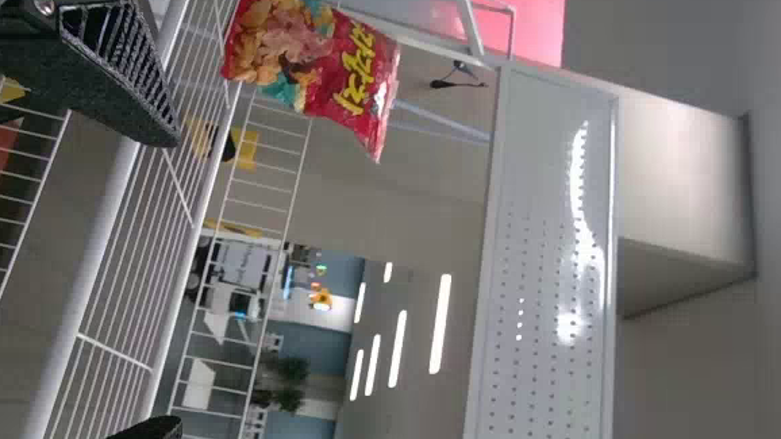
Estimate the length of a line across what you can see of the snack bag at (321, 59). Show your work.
True size ≈ 21.3 cm
Edges: (236, 11), (393, 99)
Apparent size = √((393 − 236)² + (99 − 11)²) = 180 px
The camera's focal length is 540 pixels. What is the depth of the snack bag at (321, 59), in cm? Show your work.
Distance from the camera = focal length × true size / apparent size = 540 × 21.3 / 180 = 63.9 cm
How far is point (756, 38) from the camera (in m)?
2.270
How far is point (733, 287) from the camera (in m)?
2.079
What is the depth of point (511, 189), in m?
0.708
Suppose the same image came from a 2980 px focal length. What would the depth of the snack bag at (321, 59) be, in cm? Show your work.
Distance from the camera = focal length × true size / apparent size = 2980 × 21.3 / 180 = 352.6 cm
